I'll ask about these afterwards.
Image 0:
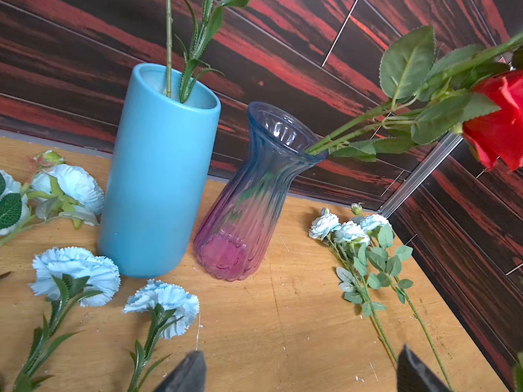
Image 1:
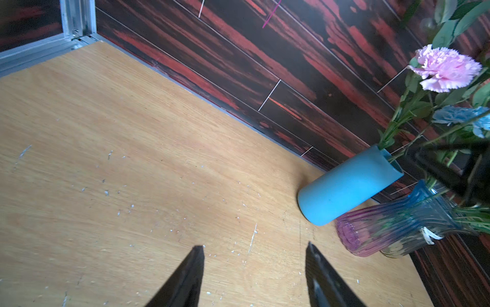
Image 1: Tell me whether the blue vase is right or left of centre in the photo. right
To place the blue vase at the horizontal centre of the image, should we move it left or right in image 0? right
